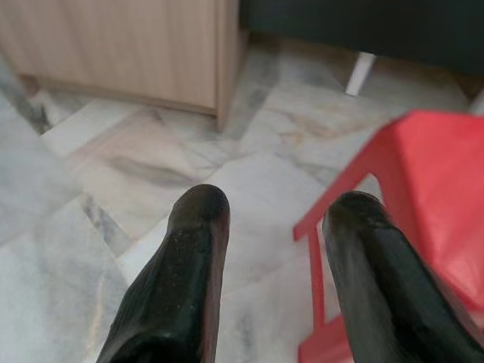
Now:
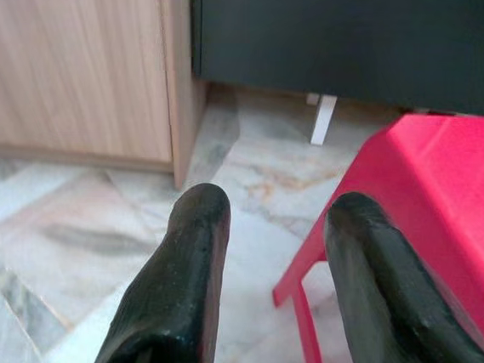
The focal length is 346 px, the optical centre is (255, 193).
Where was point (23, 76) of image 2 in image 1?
[92, 27]
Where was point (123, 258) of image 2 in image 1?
[174, 189]
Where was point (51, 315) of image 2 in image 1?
[120, 230]
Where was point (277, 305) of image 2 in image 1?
[296, 240]
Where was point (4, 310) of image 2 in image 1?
[86, 223]
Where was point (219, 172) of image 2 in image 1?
[257, 117]
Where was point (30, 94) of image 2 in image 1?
[97, 43]
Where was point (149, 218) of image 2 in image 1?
[194, 157]
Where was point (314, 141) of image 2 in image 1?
[348, 92]
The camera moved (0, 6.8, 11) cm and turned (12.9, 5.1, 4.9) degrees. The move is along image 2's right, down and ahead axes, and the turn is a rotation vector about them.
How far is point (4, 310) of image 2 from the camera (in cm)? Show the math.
Same point in image 1: (86, 223)
Lens distortion: small
With the camera's turn undone = (86, 223) rotated by (-12.9, -5.1, -4.9) degrees = (43, 326)
Disparity in x = 43 - 4 = 39 px
Pixels from centre = 43 - 255 = -212 px
Depth = (focal length × move right - pixels from centre × move ahead) / disparity = (346 × 0 - (-212) × 11) / 39 = (0 - (-2332)) / 39 = 2332 / 39 = 59.8 cm
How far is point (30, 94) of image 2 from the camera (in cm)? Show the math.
Same point in image 1: (97, 43)
Lens distortion: small
With the camera's turn undone = (97, 43) rotated by (-12.9, -5.1, -4.9) degrees = (61, 139)
Disparity in y = 139 - 94 = 45 px
Pixels from centre = 139 - 193 = -54 px
Depth = (focal length × move down - pixels from centre × move ahead) / disparity = (346 × 6.8 - (-54) × 11) / 45 = (2352.8 - (-594)) / 45 = 2946.8 / 45 = 65.5 cm
